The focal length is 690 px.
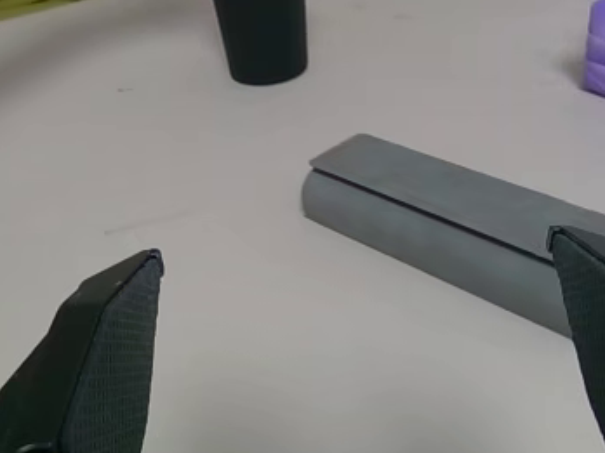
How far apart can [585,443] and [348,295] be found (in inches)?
4.64

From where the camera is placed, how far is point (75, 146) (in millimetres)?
462

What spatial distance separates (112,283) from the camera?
0.362 ft

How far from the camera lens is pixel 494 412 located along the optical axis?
0.255 m

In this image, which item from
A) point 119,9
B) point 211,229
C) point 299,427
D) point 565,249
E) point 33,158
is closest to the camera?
point 565,249

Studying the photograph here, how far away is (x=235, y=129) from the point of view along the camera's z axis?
0.460 meters

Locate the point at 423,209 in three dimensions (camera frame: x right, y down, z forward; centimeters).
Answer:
(5.6, -0.8, 31.6)

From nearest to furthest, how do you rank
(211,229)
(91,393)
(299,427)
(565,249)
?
1. (91,393)
2. (565,249)
3. (299,427)
4. (211,229)

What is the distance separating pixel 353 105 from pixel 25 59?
318 mm

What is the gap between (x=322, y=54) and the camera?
0.550m

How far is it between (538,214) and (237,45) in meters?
0.281

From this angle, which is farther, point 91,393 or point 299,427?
point 299,427

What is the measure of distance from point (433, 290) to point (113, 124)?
27.8 cm

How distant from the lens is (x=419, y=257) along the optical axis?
323 millimetres

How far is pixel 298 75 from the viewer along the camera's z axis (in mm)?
518

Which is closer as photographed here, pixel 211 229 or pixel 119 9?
pixel 211 229

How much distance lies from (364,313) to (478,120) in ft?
0.624

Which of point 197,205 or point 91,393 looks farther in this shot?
point 197,205

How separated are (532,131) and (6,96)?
400mm

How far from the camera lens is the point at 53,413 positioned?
0.084 m

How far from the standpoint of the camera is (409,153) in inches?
14.05

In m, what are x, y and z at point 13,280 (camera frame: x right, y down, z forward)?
(-0.148, 0.028, 0.348)

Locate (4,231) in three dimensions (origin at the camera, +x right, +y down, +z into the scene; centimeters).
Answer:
(-16.9, 0.3, 38.6)
